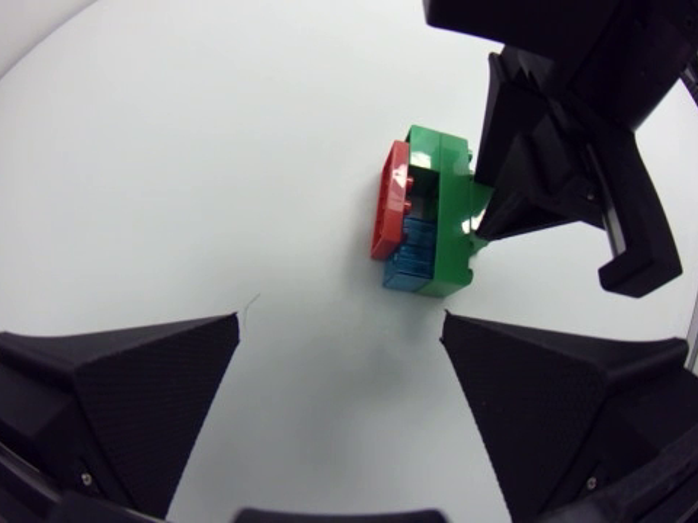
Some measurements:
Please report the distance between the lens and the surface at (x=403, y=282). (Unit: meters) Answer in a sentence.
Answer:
From the lens, the surface at (x=403, y=282) is about 0.177 meters away.
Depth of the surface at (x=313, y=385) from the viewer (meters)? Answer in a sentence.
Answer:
The surface at (x=313, y=385) lies at roughly 0.172 meters from the camera.
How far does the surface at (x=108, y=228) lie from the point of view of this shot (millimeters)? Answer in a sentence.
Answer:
In camera coordinates, the surface at (x=108, y=228) has a depth of 184 millimeters.
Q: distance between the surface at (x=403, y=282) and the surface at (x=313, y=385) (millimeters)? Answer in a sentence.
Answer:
The distance of the surface at (x=403, y=282) from the surface at (x=313, y=385) is about 75 millimeters.
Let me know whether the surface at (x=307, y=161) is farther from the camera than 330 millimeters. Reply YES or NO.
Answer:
NO
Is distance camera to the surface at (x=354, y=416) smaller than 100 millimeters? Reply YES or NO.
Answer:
NO
